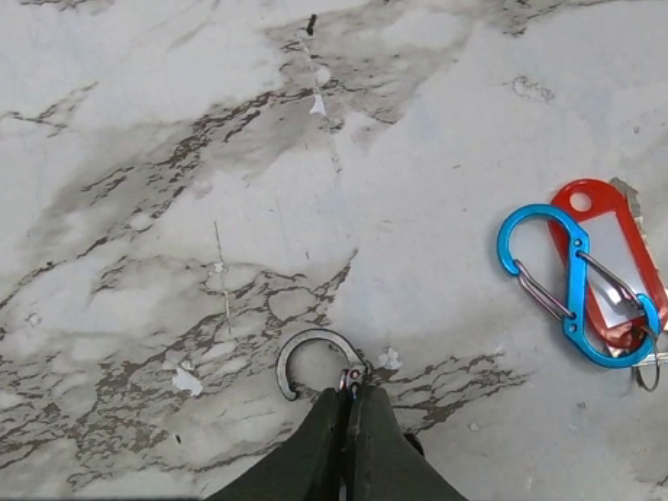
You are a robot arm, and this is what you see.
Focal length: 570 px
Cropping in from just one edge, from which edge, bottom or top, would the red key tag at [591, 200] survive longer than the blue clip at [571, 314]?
bottom
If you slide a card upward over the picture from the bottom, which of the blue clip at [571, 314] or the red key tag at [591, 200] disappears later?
the red key tag
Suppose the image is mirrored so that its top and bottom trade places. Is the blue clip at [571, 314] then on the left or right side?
right
